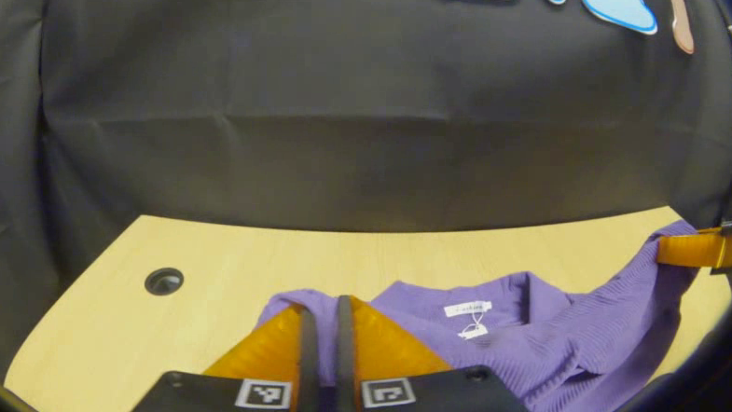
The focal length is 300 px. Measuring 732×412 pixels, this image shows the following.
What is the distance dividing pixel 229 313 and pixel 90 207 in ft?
1.998

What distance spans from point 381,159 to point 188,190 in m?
0.336

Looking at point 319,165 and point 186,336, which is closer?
point 186,336

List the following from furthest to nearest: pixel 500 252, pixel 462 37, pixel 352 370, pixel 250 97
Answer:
1. pixel 500 252
2. pixel 250 97
3. pixel 462 37
4. pixel 352 370

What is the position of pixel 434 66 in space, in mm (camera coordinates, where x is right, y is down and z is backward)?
(91, -192, -328)

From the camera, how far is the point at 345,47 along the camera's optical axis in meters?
0.320

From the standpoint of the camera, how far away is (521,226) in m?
0.471

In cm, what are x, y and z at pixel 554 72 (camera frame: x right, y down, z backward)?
(27.7, -19.6, -32.0)

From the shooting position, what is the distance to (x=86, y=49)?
30.2cm

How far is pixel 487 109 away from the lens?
1.167ft

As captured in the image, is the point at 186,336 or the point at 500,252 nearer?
the point at 186,336

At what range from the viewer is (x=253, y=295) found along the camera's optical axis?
1.070ft

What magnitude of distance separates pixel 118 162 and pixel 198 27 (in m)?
0.353

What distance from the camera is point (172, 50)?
0.320 meters

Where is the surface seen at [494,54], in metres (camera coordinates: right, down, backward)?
(0.175, -0.211, -0.313)

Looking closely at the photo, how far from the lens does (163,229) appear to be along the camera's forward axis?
0.405 m

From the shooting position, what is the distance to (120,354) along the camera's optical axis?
20.1 centimetres

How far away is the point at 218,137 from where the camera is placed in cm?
39.3

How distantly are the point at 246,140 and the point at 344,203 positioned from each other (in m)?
0.179

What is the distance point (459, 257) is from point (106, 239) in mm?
858

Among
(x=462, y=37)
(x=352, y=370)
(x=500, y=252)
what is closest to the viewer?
(x=352, y=370)

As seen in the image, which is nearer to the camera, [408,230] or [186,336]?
[186,336]

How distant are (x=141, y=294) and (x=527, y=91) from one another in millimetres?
593
